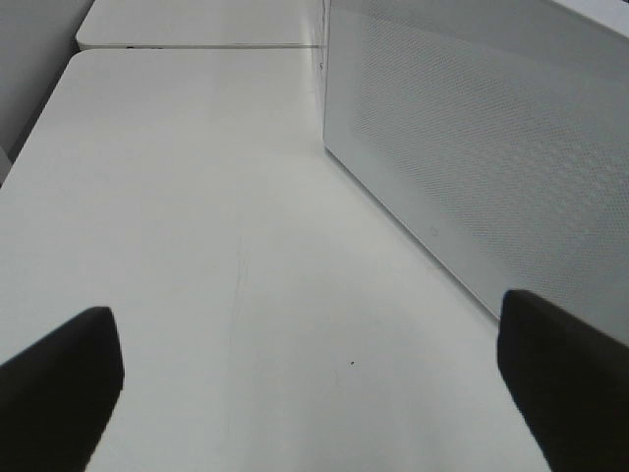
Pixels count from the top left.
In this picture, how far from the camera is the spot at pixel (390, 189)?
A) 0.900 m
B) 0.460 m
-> B) 0.460 m
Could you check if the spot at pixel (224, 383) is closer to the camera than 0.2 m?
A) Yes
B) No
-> B) No
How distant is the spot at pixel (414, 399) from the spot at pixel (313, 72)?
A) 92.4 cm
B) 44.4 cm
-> B) 44.4 cm
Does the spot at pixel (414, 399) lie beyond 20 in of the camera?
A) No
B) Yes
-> A) No
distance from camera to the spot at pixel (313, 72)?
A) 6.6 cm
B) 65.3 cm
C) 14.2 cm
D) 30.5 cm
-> B) 65.3 cm
